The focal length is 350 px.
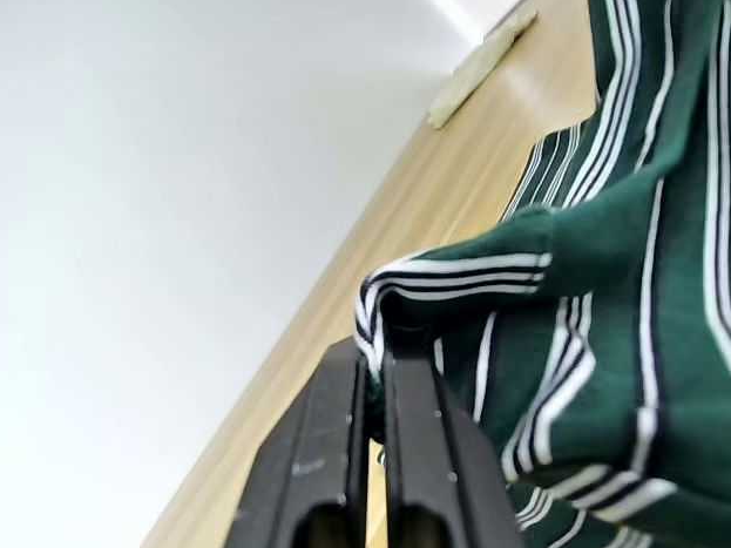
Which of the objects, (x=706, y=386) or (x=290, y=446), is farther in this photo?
(x=706, y=386)

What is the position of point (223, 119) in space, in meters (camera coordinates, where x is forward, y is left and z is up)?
(0.611, 0.234, 0.254)

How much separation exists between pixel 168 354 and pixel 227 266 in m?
0.165

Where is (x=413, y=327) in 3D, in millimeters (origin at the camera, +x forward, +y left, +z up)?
(89, -12, -14)

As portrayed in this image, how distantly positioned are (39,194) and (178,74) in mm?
270

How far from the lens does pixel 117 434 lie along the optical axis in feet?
1.715

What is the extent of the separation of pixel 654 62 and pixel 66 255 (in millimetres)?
674

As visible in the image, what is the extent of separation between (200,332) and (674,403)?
59.8cm

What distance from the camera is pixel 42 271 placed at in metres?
0.502

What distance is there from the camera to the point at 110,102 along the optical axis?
549mm

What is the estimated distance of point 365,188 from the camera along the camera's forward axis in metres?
0.714

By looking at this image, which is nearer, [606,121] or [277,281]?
[606,121]

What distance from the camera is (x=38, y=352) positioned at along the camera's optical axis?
0.493 metres

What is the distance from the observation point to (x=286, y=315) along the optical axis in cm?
63.8

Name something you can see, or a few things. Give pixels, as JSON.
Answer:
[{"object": "small pale scrap", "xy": [481, 62]}]

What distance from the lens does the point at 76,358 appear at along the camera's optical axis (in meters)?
0.510

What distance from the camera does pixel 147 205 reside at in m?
0.558

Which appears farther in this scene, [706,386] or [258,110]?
[258,110]
